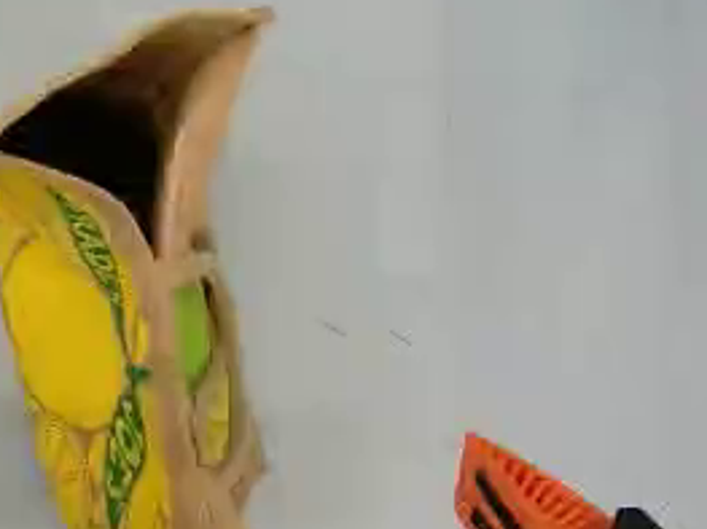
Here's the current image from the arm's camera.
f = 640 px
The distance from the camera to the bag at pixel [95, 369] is 49.2 centimeters.
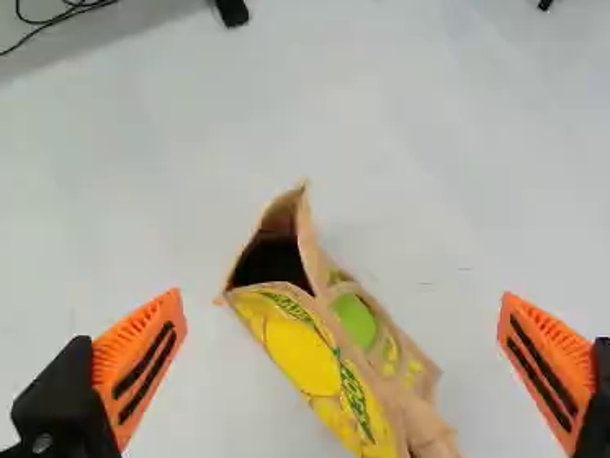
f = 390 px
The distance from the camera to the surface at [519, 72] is 92.5 centimeters.
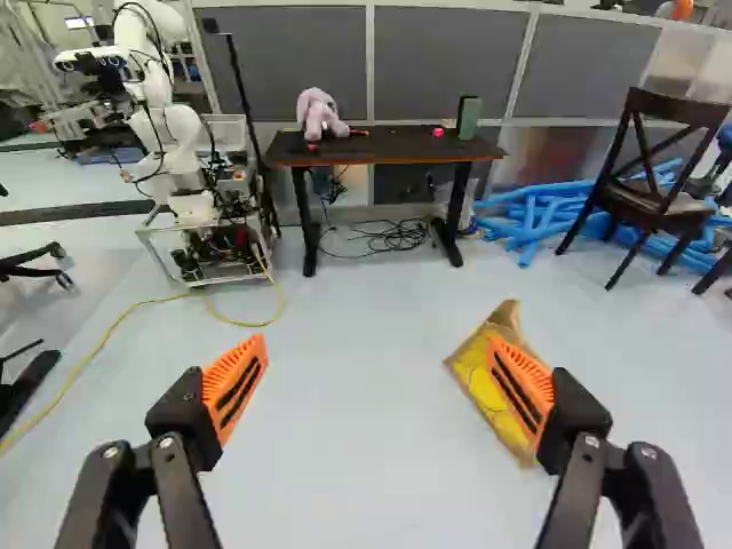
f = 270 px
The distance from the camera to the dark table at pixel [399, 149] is 129.6 centimeters.
